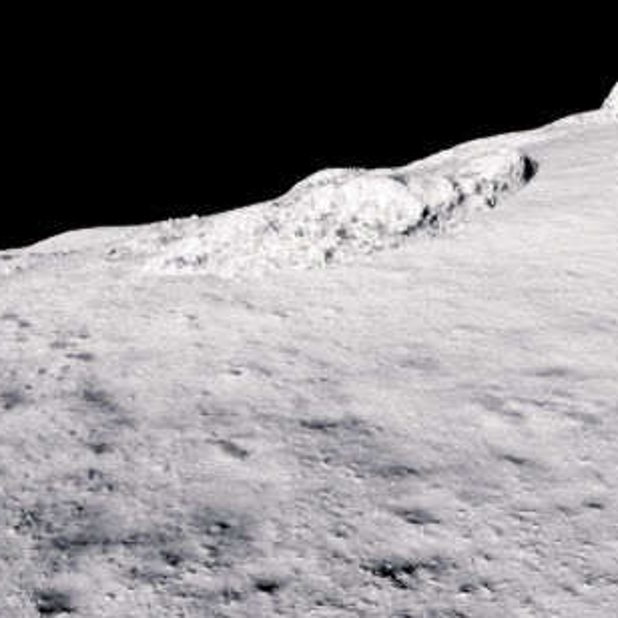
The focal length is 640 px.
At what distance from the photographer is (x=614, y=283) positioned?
50.0ft

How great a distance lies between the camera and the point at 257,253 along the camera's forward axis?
22.7 m

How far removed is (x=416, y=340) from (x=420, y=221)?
8037 mm

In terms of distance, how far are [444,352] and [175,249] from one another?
14871 mm

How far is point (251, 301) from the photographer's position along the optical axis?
19.9 meters

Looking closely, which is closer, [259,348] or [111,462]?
[111,462]

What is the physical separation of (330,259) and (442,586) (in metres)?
15.9

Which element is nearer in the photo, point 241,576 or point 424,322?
point 241,576

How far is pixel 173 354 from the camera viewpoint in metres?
16.4

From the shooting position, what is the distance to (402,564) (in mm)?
7155

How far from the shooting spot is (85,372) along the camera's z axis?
16.3 meters

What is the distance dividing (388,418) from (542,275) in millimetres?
8172

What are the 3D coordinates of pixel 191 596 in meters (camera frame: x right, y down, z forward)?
(-1.18, 3.08, 7.17)

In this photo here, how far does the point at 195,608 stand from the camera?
697 cm

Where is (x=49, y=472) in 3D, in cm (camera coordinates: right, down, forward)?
(-389, 255, 1085)

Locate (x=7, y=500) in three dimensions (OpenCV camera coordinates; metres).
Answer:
(-4.19, 2.76, 10.12)

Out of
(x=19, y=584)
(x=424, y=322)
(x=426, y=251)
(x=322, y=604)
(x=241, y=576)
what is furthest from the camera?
(x=426, y=251)

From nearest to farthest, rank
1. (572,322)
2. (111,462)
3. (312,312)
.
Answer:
(111,462) → (572,322) → (312,312)

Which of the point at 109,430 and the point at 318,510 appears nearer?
the point at 318,510

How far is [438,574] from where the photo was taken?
22.6 feet

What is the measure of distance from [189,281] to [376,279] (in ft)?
24.5

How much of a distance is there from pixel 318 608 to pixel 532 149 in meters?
28.3

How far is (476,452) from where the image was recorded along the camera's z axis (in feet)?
30.9
